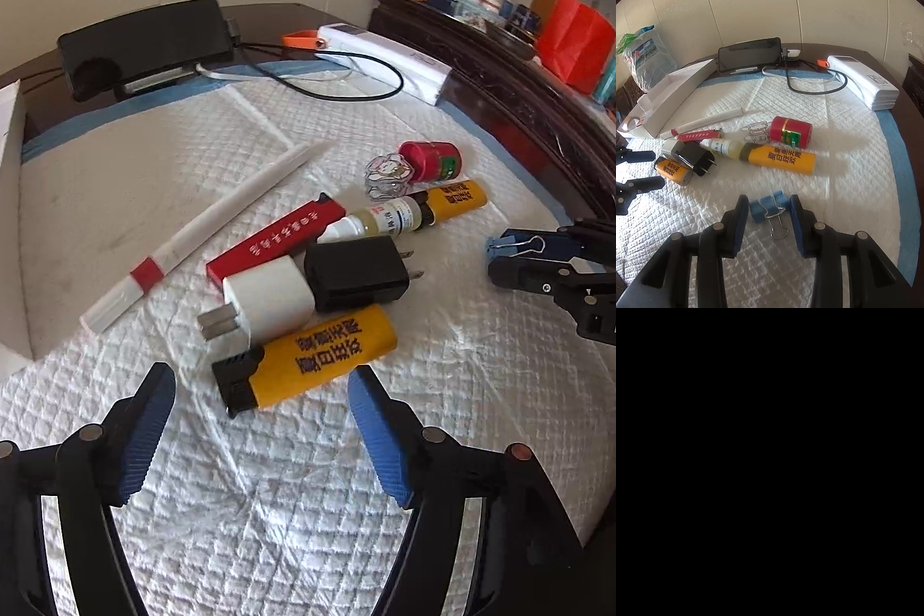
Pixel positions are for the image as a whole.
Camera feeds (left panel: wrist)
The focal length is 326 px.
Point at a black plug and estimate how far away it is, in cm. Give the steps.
Position in the image: (357, 275)
Edges: (351, 240), (361, 308)
Apparent size = √((361 - 351)² + (308 - 240)²) = 69 px
True size ≈ 3.0 cm
Distance from the camera = focal length × true size / apparent size = 326 × 3.0 / 69 = 14.2 cm
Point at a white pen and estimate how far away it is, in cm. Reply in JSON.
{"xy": [200, 235], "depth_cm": 15.6}
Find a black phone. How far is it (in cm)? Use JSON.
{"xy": [145, 48], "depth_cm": 21.6}
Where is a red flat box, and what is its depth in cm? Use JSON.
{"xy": [278, 241], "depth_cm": 14.9}
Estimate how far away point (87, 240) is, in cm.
15.9
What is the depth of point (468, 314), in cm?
14.8
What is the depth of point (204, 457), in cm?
11.3
